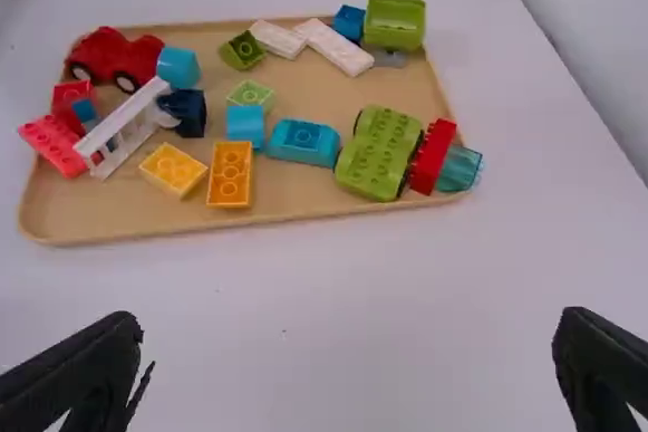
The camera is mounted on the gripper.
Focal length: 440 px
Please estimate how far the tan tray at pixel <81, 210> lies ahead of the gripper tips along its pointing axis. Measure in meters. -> 0.237 m
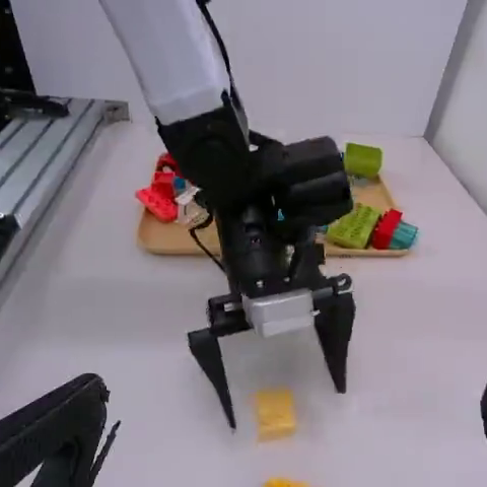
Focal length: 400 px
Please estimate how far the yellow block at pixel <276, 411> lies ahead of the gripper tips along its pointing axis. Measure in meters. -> 0.182 m
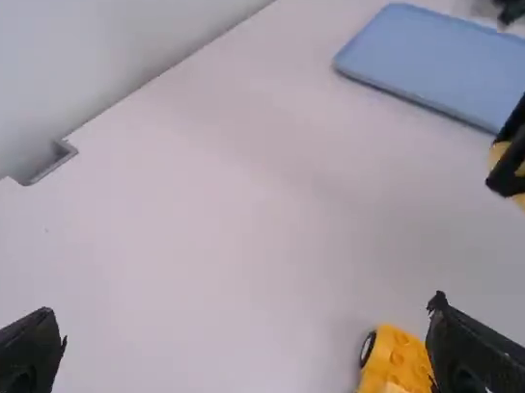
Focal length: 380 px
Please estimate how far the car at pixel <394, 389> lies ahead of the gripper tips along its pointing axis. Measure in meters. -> 0.084 m
